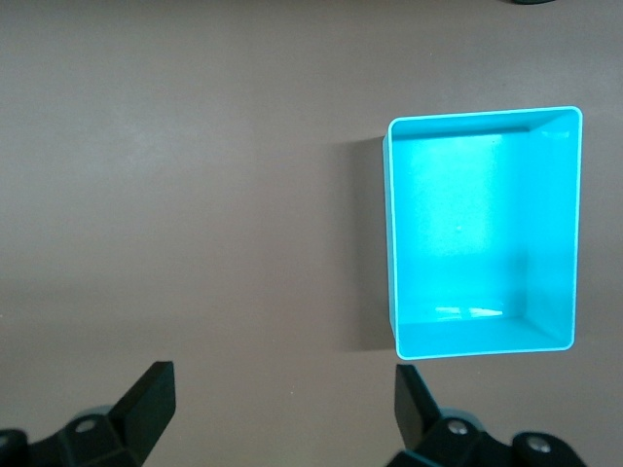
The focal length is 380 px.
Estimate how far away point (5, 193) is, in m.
0.586
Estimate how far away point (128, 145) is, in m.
0.573
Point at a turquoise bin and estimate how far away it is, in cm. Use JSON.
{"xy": [483, 185], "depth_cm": 57.6}
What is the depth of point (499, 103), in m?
0.557
